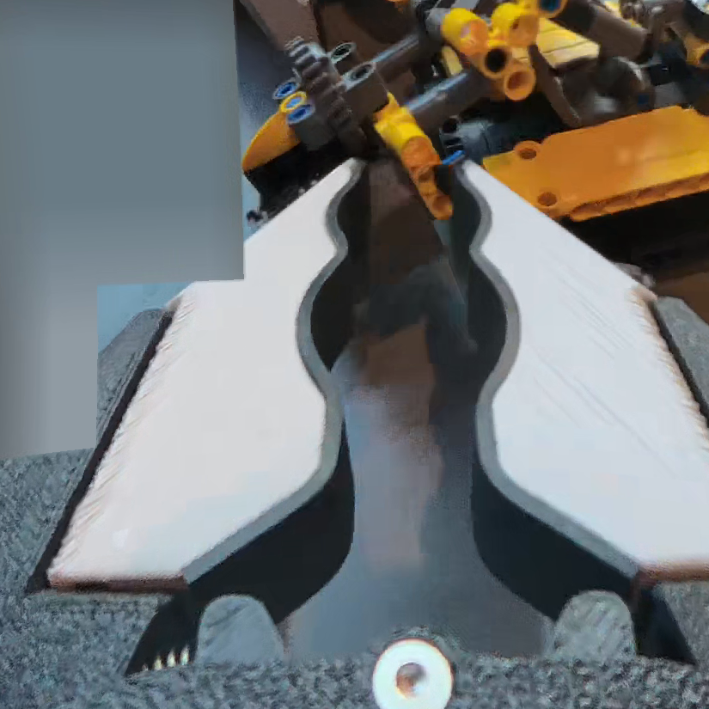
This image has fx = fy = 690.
Prompt: depth of pixel x=625, y=241
Response: 17.1 centimetres

Prompt: Check whether the distance from the camera to the short yellow beam at pixel x=418, y=161 is below 9.1 centimetres.
Response: no

Prompt: Along the viewing direction, how far away is pixel x=115, y=321?
Response: 22.1 centimetres

Prompt: Give me the range from the camera to pixel x=603, y=332.
Response: 8.9 centimetres

Prompt: How far does the camera sit from pixel x=565, y=161?
Response: 14.8 centimetres

Prompt: Tell me if the dark gear at pixel x=329, y=98 is beyond 6.3 centimetres from the camera.
Response: yes

Prompt: Does pixel x=76, y=554 lie beyond 3.5 centimetres of the camera?
Response: yes

Prompt: Distance from the short yellow beam at pixel x=418, y=161 to the dark gear at pixel x=329, y=98?
Response: 2.5 centimetres

